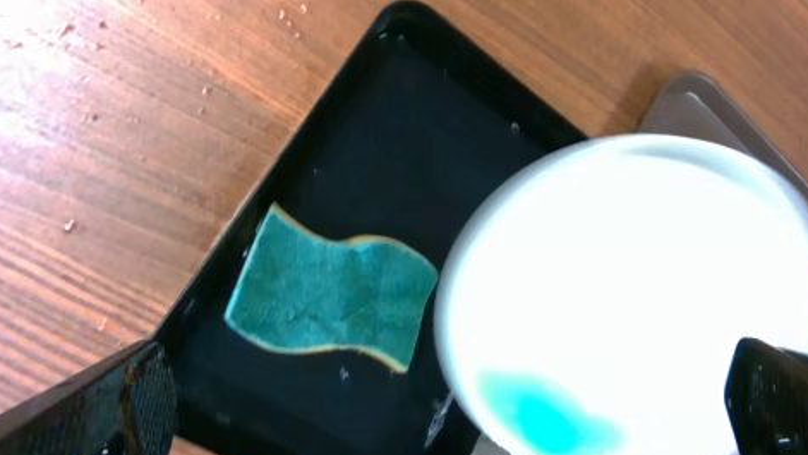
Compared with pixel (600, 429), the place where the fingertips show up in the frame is higher.
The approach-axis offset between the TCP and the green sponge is 17.5 centimeters.
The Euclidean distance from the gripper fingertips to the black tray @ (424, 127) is 28.7 centimeters.
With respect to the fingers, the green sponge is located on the left.
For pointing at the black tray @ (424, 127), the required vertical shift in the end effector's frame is down.
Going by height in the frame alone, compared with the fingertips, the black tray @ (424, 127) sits higher.
